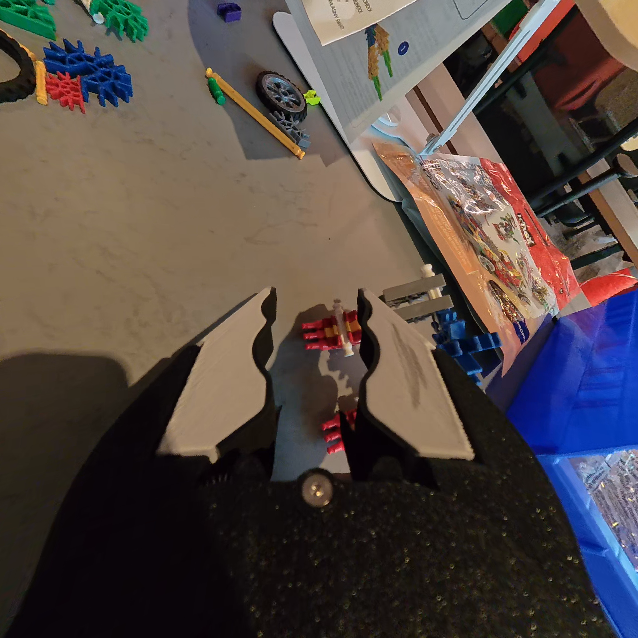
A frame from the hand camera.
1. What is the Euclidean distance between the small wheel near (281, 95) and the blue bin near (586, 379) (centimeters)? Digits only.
33.8
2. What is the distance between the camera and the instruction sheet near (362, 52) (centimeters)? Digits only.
18.7
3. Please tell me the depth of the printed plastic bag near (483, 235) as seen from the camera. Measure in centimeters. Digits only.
31.9
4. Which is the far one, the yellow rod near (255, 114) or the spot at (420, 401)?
yellow rod near (255, 114)
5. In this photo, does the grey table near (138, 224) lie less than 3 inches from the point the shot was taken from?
No.
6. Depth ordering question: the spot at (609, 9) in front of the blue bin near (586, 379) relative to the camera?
Yes.
